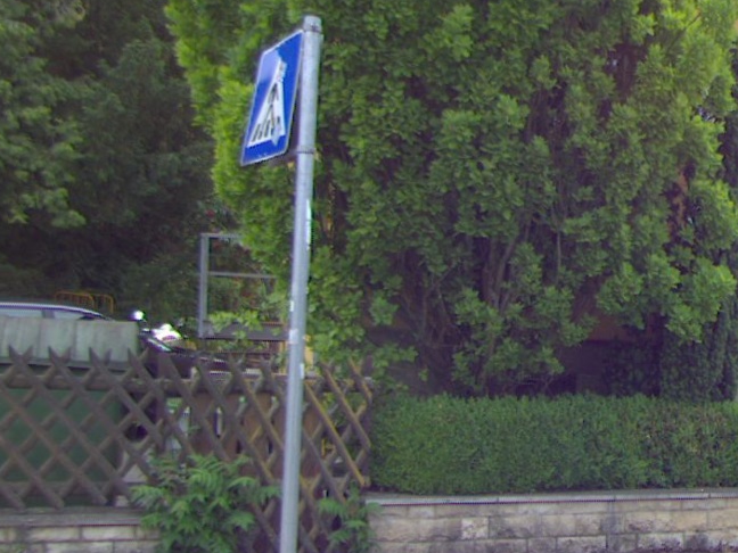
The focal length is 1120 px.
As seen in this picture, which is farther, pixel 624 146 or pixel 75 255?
pixel 75 255

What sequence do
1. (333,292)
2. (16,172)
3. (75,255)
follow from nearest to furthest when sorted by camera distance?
(333,292), (16,172), (75,255)

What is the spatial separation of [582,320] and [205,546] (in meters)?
2.91

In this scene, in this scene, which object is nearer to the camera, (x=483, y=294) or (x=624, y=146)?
(x=624, y=146)

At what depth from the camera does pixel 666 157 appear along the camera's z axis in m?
7.77

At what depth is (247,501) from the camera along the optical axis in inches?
286

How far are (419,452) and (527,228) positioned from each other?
1.84m

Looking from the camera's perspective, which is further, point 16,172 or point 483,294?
point 16,172

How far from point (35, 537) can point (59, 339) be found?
1.12 metres

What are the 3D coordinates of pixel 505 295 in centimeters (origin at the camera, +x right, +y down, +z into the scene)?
(99, 12, 809)

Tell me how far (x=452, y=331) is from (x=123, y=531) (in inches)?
106

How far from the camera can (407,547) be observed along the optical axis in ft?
24.5

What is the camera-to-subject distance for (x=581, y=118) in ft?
23.7

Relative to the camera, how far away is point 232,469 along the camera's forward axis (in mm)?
7149

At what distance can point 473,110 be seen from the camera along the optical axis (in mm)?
7062

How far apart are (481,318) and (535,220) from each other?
982 mm

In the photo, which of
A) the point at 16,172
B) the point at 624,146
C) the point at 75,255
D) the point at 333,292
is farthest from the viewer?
the point at 75,255

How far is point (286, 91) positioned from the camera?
19.1 feet

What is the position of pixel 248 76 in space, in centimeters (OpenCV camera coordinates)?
(-58, -99, 620)

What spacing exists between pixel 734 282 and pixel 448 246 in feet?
8.64

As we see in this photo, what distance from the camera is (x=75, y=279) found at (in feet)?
76.8

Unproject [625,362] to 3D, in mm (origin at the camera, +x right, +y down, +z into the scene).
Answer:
(2060, 650, 8847)

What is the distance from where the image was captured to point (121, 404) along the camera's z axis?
783 cm
